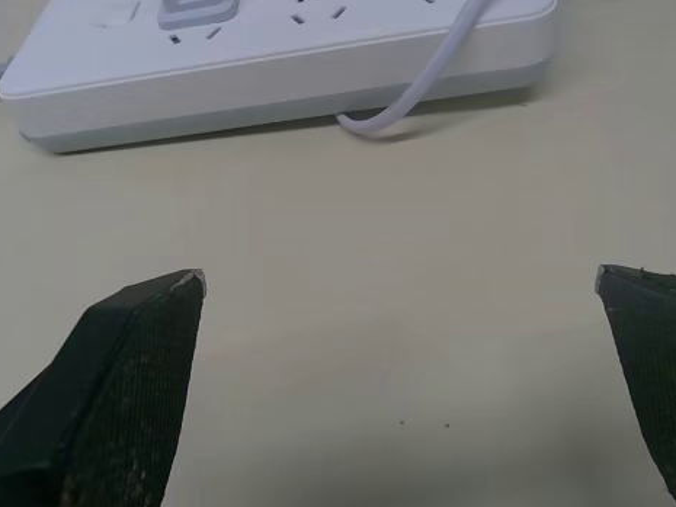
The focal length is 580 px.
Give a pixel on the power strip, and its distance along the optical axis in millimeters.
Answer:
(284, 22), 190 millimeters

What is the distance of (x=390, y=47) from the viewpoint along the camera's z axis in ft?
0.584

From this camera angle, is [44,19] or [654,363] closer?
[654,363]

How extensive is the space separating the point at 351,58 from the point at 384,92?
1.6cm

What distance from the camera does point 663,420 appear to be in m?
0.079

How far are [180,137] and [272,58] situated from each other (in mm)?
49

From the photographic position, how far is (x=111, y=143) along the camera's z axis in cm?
20.9

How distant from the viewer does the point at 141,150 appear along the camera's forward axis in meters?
0.208

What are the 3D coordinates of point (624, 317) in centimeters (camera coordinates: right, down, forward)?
(4.6, 1.0, 9.0)

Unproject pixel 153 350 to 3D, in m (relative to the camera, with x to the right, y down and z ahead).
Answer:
(-0.025, 0.013, 0.079)

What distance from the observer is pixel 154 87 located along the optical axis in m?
0.190

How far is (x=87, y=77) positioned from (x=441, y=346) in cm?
14.7

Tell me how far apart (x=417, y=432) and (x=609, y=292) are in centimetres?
5.1

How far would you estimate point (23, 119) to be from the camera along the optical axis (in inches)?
7.97

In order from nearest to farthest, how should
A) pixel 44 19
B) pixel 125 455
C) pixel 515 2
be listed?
pixel 125 455
pixel 515 2
pixel 44 19

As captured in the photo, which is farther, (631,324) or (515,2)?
(515,2)

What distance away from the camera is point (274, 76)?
185mm

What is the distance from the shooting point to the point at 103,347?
0.069 m
